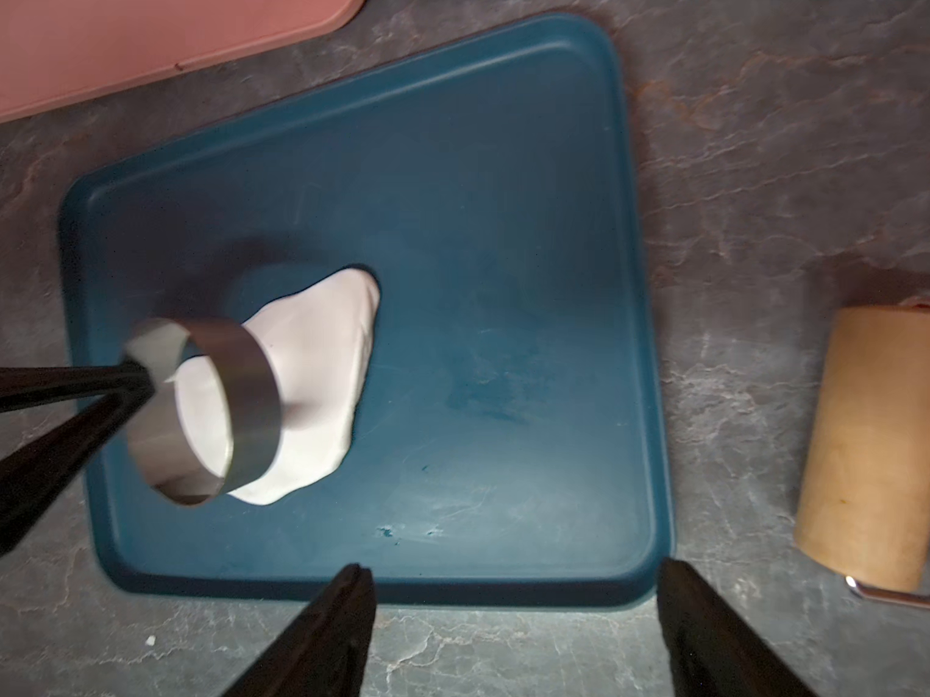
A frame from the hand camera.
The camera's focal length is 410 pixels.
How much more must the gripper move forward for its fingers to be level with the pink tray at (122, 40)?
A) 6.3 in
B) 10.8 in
B)
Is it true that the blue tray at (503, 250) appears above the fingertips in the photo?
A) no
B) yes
B)
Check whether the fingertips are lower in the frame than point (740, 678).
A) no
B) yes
A)
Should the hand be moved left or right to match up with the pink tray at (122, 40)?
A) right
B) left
B)
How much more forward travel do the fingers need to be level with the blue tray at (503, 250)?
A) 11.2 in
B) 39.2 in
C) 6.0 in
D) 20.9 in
C)
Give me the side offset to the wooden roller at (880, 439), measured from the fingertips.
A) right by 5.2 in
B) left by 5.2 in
A)
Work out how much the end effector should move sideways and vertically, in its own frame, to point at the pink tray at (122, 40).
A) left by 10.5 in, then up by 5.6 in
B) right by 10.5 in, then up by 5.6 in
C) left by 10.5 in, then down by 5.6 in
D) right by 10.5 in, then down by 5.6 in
A)
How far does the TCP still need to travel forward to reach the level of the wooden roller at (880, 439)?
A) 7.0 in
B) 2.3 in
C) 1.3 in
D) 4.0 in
B)
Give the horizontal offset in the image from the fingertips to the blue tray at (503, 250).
left by 0.2 in
